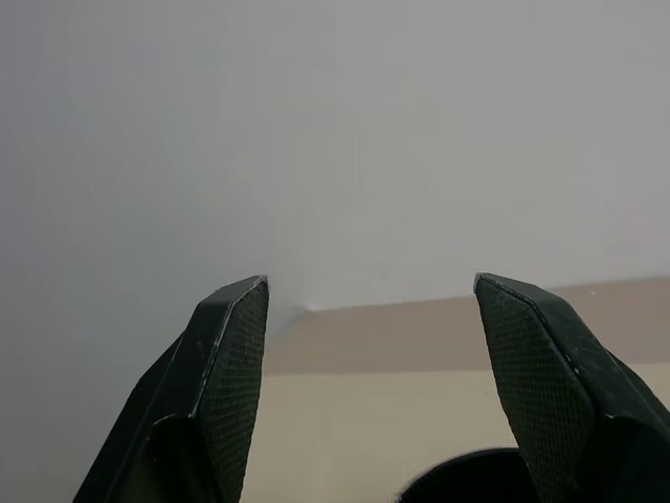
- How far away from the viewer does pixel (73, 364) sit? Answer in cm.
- Around 81 centimeters.
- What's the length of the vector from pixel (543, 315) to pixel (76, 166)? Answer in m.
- Around 0.89 meters.
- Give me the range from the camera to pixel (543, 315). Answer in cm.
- Around 7 centimeters.
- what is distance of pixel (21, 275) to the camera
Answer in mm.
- Around 808 millimeters.
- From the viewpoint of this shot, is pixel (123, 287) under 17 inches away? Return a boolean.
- False
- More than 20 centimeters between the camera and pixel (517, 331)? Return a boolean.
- False
